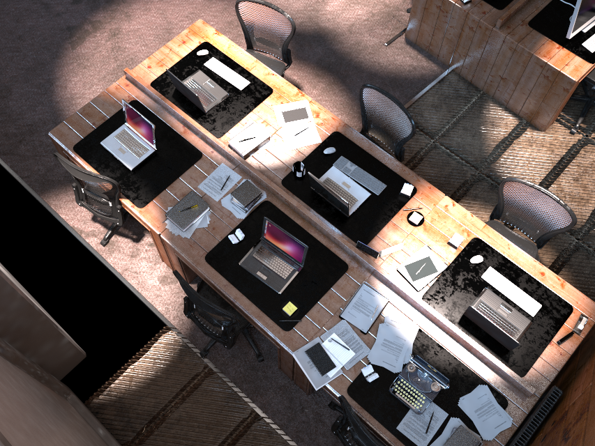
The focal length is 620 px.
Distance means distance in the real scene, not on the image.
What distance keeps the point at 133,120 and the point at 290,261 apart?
1.71 meters

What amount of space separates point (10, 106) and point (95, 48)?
1.06 meters

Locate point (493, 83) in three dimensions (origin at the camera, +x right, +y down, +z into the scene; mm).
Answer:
(1900, -1350, 6081)

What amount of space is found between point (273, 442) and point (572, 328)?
230 centimetres

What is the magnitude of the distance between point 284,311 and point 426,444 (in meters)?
1.27

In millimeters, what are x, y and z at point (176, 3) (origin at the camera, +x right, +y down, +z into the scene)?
(-1316, -2399, 6731)

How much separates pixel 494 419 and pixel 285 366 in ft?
4.95

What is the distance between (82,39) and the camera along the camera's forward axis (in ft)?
21.2

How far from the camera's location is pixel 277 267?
176 inches

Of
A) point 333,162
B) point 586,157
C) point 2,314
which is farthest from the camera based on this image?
point 586,157

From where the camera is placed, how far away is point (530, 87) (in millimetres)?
5776

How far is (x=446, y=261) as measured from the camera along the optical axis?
456cm

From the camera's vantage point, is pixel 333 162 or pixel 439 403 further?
pixel 333 162

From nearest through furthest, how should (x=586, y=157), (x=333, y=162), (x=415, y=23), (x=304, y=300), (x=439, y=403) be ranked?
(x=439, y=403)
(x=304, y=300)
(x=333, y=162)
(x=586, y=157)
(x=415, y=23)

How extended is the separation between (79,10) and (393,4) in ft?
11.2

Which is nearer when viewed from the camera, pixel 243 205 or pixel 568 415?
pixel 568 415

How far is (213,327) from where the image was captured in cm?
454

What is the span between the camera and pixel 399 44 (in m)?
6.51

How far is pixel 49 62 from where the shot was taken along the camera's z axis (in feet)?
20.7

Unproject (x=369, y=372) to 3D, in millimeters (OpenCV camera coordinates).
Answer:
(479, 1000, 4139)

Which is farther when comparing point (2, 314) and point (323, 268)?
point (323, 268)

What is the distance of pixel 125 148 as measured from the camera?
4.91 meters

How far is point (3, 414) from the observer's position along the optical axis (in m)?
2.33
